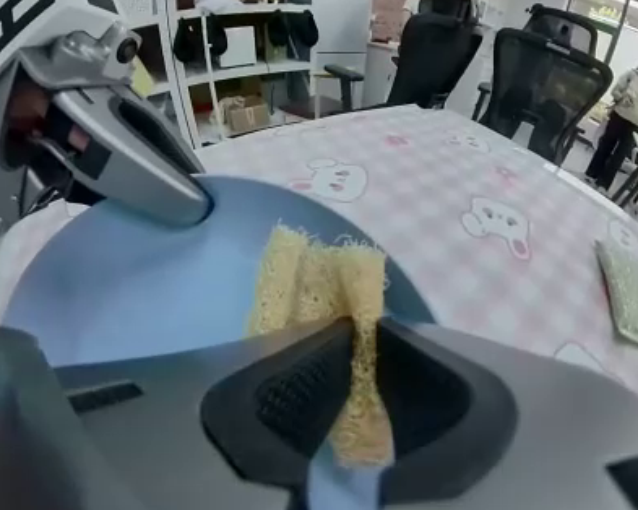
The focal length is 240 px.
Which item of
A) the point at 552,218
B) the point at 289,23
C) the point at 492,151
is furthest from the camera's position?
the point at 289,23

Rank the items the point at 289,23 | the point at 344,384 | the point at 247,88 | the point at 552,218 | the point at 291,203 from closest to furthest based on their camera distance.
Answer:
the point at 344,384 → the point at 291,203 → the point at 552,218 → the point at 289,23 → the point at 247,88

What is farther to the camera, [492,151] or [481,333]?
[492,151]

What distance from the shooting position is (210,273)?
0.483ft

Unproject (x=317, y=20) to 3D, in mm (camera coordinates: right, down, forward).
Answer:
(-94, -1666, 1259)

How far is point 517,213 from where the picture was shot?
0.679 ft

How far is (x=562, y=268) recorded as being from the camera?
6.32 inches

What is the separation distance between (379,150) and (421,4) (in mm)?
799

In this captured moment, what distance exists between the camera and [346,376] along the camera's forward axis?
0.11 meters

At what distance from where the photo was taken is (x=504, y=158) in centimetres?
28.0

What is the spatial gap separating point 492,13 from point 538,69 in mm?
3385

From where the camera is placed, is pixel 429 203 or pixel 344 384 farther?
pixel 429 203

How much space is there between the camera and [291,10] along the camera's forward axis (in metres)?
1.13

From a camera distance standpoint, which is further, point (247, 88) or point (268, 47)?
point (247, 88)

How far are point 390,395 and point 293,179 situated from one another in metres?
0.22

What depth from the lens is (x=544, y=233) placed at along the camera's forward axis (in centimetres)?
18.8

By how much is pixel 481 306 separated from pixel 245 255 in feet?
0.54

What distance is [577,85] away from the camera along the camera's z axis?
0.44m

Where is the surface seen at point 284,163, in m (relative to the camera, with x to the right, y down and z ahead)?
(-0.043, -0.106, 0.274)

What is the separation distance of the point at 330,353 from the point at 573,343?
186mm

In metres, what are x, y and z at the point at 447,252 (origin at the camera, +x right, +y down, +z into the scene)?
(0.105, 0.001, 0.185)

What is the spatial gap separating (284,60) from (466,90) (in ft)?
6.72

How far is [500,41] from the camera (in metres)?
0.55
